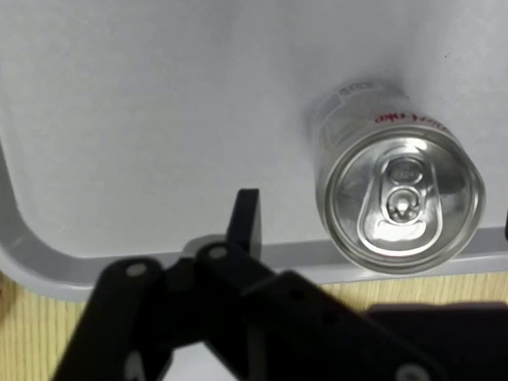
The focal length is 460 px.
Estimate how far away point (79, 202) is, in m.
0.27
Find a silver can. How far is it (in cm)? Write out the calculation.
Position in the image: (398, 179)
Edge pixels: (321, 218), (453, 135)
Apparent size = √((453 − 321)² + (218 − 135)²) = 156 px
Real size ≈ 5.1 cm
Distance from the camera = focal length × real size / apparent size = 460 × 5.1 / 156 = 15.0 cm
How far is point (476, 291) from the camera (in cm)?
28.3
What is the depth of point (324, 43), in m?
0.24
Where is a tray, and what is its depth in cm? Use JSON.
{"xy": [133, 51], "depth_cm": 24.2}
